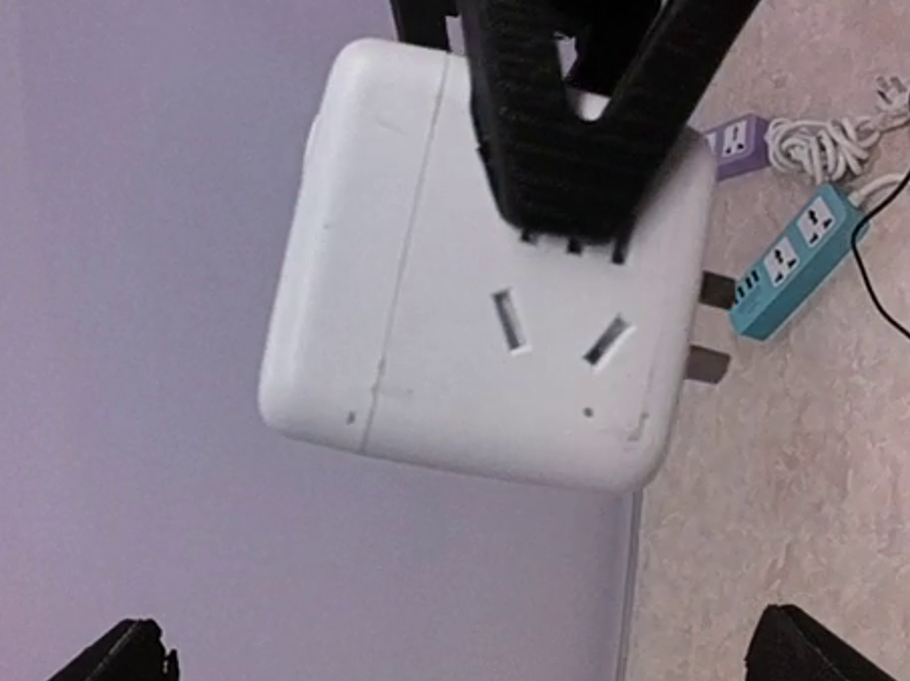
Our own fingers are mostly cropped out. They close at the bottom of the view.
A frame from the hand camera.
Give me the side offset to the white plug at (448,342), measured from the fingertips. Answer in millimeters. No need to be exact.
left: 1 mm
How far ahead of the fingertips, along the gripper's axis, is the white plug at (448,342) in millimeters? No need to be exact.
18 mm
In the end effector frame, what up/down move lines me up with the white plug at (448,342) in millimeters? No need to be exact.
up: 43 mm
